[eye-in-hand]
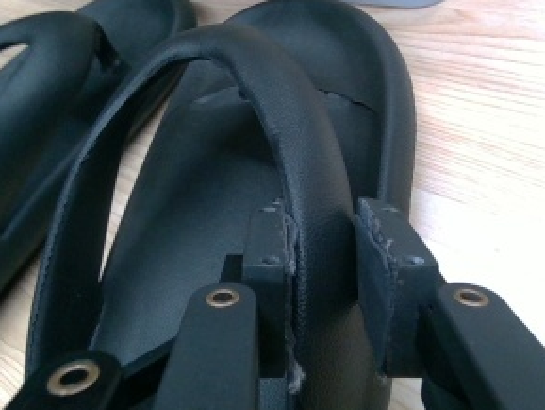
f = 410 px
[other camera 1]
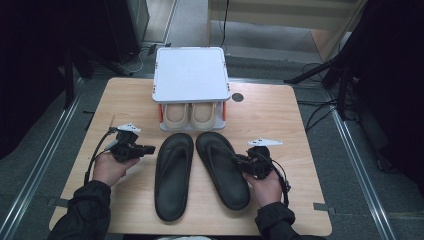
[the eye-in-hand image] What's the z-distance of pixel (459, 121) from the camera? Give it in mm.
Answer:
Looking through the camera, pixel (459, 121) is about 169 millimeters away.
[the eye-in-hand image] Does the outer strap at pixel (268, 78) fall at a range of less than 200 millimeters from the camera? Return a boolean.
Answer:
True
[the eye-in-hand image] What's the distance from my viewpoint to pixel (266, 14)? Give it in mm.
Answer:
Pixel (266, 14) has a depth from the camera of 216 millimeters.
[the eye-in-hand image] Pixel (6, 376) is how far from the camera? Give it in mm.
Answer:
Measured from the camera, pixel (6, 376) is 184 millimeters away.
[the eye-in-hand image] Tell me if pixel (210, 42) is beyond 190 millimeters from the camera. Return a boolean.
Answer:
False
